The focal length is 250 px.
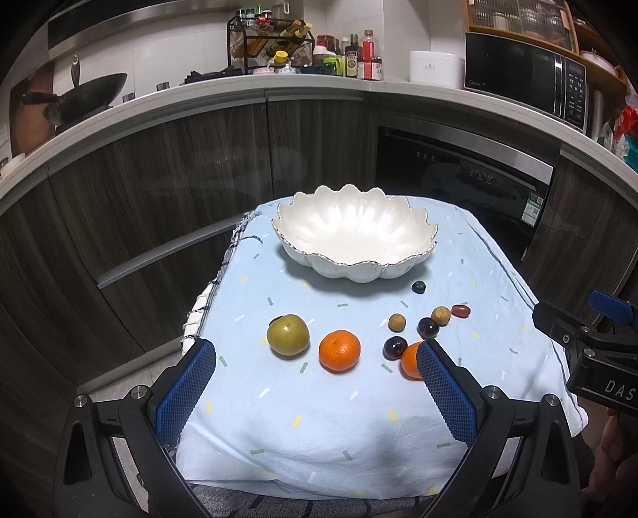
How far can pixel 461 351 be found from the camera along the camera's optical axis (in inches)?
10.49

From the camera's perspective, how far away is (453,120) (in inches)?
20.11

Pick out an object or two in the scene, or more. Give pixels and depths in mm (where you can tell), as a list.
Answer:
- light blue cloth (319, 418): 217 mm
- blueberry (419, 287): 353 mm
- empty white scalloped bowl (355, 243): 454 mm
- red date (461, 311): 308 mm
- microwave (526, 76)
- green fruit (288, 337): 257 mm

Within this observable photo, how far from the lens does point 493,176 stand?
0.49 m

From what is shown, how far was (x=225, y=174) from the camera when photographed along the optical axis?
0.58 meters

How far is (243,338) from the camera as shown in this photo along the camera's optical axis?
0.30 metres

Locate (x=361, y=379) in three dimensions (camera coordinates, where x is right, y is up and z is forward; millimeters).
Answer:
(52, -121, 252)

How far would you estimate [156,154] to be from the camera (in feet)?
1.43

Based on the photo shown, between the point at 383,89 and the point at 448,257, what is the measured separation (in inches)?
23.18

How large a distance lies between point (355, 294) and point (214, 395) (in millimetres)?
238

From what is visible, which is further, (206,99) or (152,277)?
(152,277)

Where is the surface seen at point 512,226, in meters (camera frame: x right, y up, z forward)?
(0.540, 0.123, 0.505)

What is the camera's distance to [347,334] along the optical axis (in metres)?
0.26

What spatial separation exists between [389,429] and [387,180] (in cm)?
81.6

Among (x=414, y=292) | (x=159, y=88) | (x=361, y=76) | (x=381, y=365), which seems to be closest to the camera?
(x=381, y=365)

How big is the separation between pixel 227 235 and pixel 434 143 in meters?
0.68

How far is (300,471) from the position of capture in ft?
0.58

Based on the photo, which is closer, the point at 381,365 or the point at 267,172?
the point at 381,365
